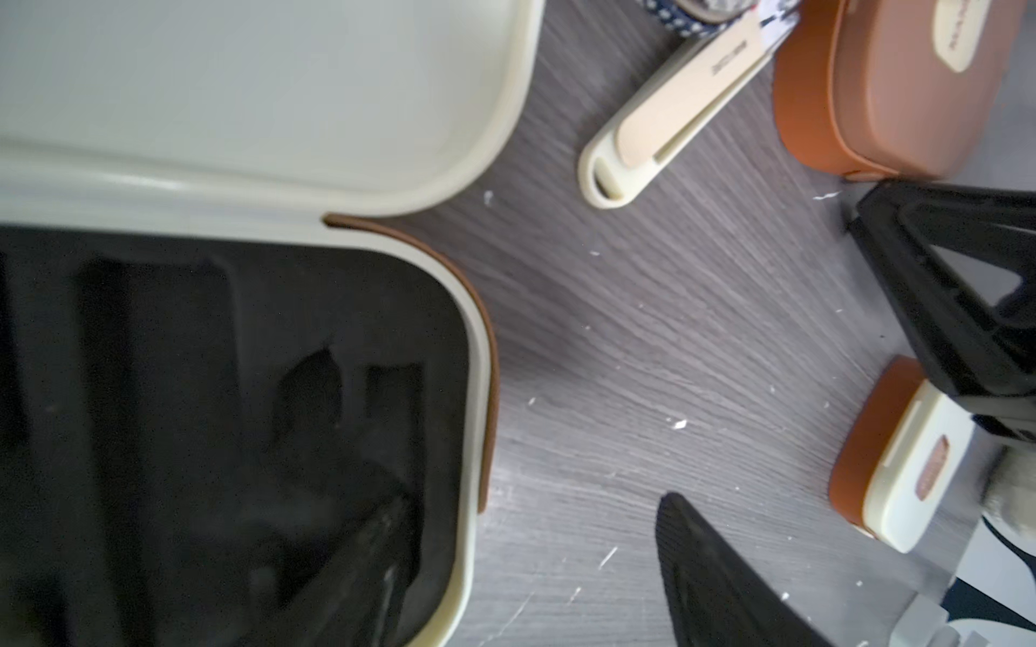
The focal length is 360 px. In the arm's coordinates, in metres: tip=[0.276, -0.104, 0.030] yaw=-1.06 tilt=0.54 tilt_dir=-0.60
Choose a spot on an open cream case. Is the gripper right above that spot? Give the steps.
Open cream case: at (475, 358)
Going straight down, the gripper lands at: (498, 475)
Error right in the image ≈ -0.008 m
Error up in the image ≈ 0.039 m
Image right, in the arm's axes = (cos(yaw), sin(yaw)) = (cos(-1.06), sin(-1.06)) = (0.489, -0.872)
Image up, in the arm's axes = (-sin(yaw), cos(yaw)) = (0.872, 0.489)
Move = error right * image right + error up * image up = -0.008 * (0.489, -0.872) + 0.039 * (0.872, 0.489) = (0.030, 0.026) m
Target = tip + move = (0.276, -0.104) + (0.030, 0.026) = (0.306, -0.078) m
Length of the move = sqrt(0.030^2 + 0.026^2) = 0.040 m
Lined up (within 0.02 m)? 0.040 >= 0.02, so no
